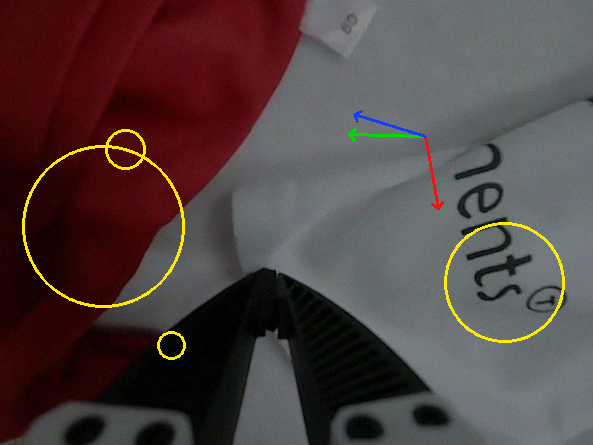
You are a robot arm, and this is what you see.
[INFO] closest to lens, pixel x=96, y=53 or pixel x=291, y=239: pixel x=96, y=53
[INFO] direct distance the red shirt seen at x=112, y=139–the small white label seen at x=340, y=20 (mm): 63
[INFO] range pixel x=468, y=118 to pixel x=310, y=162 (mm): 45
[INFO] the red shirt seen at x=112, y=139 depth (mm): 105
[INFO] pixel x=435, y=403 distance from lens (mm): 79
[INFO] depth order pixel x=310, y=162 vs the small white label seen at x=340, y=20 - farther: pixel x=310, y=162
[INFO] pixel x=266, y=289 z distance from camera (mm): 123
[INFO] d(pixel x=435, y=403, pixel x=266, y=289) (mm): 58
